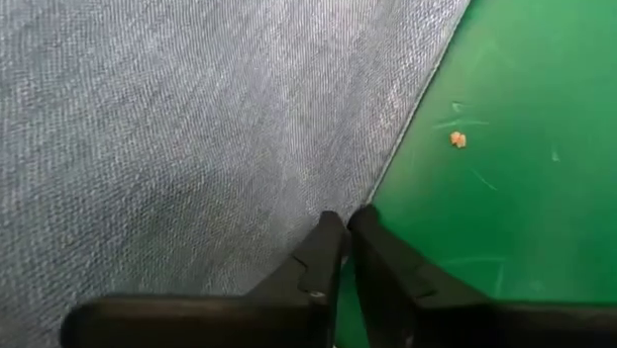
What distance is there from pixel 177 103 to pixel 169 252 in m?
0.045

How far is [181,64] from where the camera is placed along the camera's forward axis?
98mm

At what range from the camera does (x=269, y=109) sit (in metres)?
0.105

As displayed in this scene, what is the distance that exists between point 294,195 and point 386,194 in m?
0.029

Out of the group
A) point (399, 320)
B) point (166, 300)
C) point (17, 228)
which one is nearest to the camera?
point (166, 300)

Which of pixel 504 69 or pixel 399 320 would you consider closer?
pixel 399 320

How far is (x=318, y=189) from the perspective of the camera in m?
0.106

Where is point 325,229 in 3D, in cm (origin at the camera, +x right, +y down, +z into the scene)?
(0.5, 1.5, 9.2)

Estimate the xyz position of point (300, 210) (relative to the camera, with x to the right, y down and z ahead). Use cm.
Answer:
(-0.3, 1.2, 10.6)

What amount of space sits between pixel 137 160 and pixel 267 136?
0.038 m

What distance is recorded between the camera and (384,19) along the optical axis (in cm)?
10.4

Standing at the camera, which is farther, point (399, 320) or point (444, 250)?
point (444, 250)

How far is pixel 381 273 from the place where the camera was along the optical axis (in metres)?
0.070

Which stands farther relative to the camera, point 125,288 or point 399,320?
point 125,288

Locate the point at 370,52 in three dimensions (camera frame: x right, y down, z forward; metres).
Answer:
(0.020, -0.039, 0.106)

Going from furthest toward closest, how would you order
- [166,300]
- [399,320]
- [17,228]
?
[17,228] > [399,320] > [166,300]

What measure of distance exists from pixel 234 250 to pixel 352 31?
0.262 feet

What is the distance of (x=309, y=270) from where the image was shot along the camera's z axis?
67mm

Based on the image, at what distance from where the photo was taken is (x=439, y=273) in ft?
0.219

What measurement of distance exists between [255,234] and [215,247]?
13mm

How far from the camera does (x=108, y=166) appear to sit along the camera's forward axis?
9.1 centimetres

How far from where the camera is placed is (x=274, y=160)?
10.4cm

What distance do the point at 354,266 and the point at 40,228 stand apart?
0.285 feet
